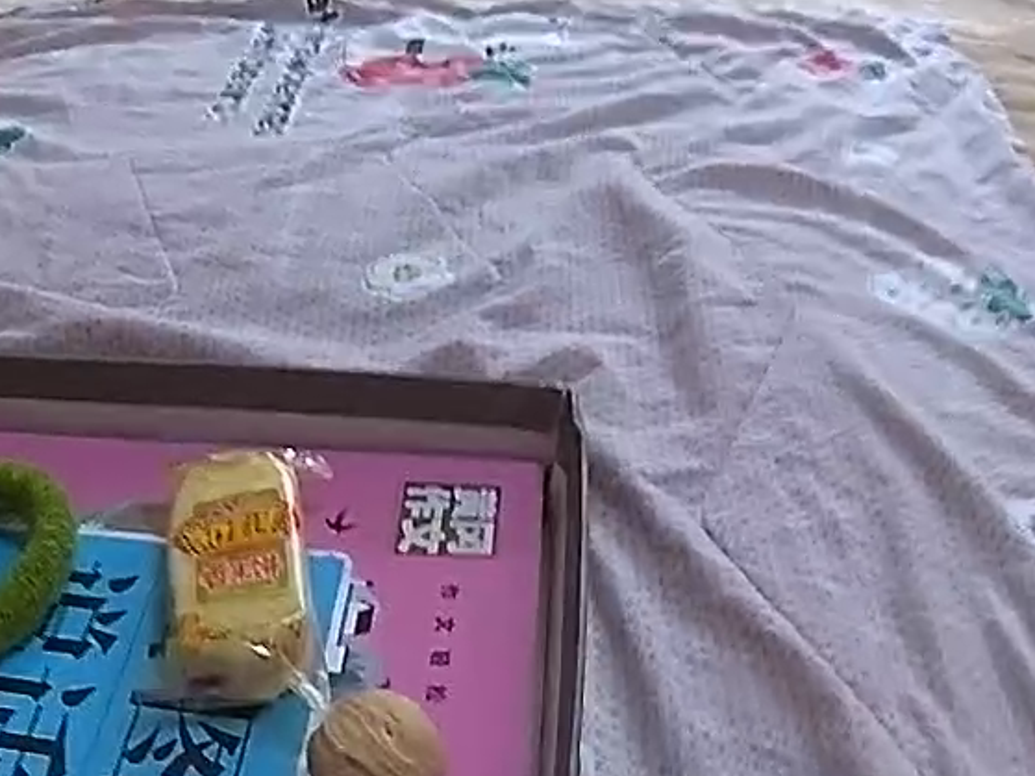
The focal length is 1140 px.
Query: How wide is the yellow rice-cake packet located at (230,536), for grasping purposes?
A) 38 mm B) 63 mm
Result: A)
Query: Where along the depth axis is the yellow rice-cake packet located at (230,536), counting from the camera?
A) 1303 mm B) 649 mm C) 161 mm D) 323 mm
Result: D)
